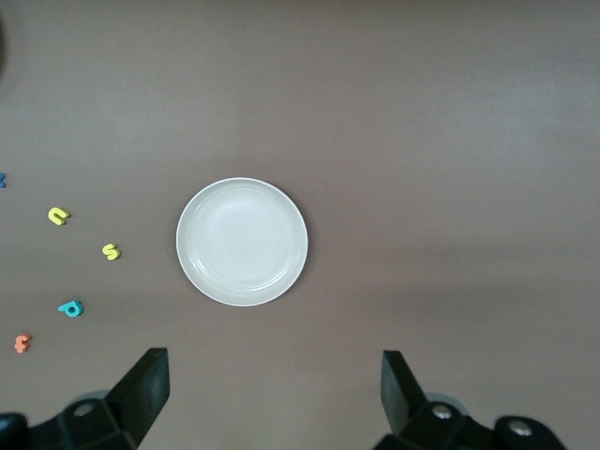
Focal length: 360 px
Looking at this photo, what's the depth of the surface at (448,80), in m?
0.531 m
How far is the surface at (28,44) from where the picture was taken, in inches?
20.8 in
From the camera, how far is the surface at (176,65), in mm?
530 mm
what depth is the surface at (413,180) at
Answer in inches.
21.8 in
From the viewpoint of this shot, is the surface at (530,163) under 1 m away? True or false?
True
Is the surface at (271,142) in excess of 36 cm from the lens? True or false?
True
